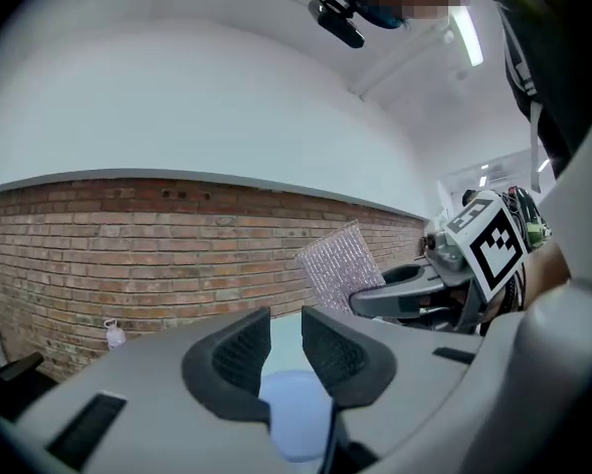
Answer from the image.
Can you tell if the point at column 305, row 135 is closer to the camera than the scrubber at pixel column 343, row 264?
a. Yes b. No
b. No
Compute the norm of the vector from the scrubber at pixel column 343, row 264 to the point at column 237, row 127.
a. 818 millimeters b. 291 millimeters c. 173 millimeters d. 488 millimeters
a. 818 millimeters
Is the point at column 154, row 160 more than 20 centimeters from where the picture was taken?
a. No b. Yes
b. Yes
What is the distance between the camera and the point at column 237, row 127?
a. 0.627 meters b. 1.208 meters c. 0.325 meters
a. 0.627 meters
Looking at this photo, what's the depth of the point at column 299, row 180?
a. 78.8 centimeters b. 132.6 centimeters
a. 78.8 centimeters
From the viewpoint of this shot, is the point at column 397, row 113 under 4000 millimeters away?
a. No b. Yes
b. Yes
